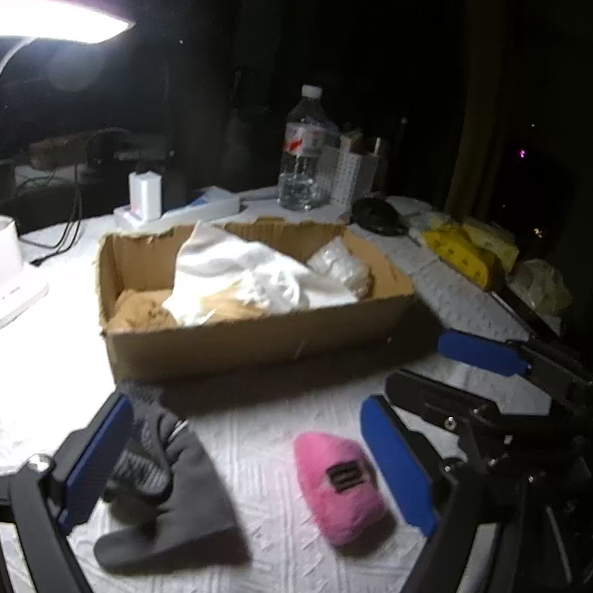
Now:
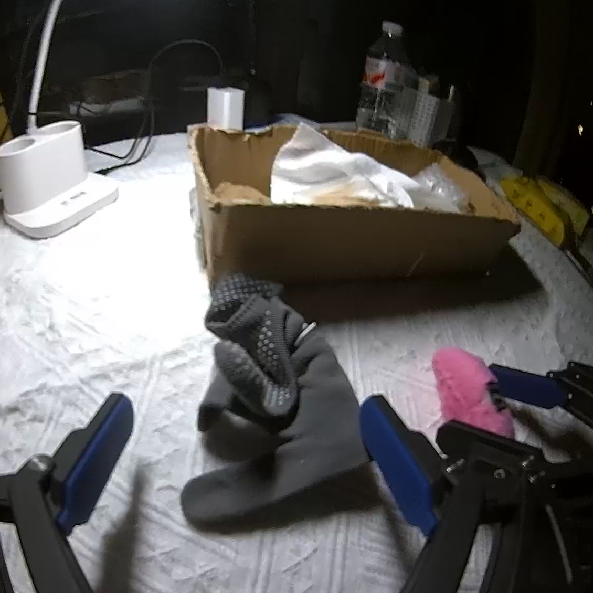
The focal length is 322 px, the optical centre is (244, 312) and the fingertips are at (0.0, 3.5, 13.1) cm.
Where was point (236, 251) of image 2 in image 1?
[130, 361]
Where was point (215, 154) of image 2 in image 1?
[124, 257]
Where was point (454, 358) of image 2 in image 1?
[308, 444]
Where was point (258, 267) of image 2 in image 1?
[150, 370]
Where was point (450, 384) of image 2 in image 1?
[299, 469]
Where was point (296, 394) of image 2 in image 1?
[169, 478]
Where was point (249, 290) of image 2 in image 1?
[136, 395]
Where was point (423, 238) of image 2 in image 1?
[303, 330]
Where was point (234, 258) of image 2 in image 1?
[128, 365]
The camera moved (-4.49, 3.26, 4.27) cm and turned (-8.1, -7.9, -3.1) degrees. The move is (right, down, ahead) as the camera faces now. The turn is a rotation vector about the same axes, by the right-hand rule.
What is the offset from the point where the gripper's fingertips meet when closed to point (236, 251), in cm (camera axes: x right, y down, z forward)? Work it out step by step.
Match in image 1: (130, 361)
Lens distortion: too large to triangulate
Estimated depth ≈ 16.9 cm
Right of the camera = (x - centre x) * depth / focal length = (236 - 244) * 16.9 / 322 = -0.4 cm
Down from the camera = (y - centre y) * depth / focal length = (251 - 312) * 16.9 / 322 = -3.2 cm
Offset = (right, down, depth) - fingertips = (-0.4, -3.2, 16.9) - (0.0, 3.5, 13.1) = (-0.4, -6.7, 3.8) cm
Between the fingers? no
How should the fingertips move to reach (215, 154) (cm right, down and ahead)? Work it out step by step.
Match in image 1: (124, 257)
Lens distortion: too large to triangulate
Estimated depth ≈ 23.8 cm
Right of the camera ≈ -2.3 cm
Down from the camera ≈ -12.8 cm
Offset = (right, down, depth) - fingertips = (-2.3, -12.8, 23.8) - (0.0, 3.5, 13.1) = (-2.3, -16.3, 10.7) cm
Between the fingers? no
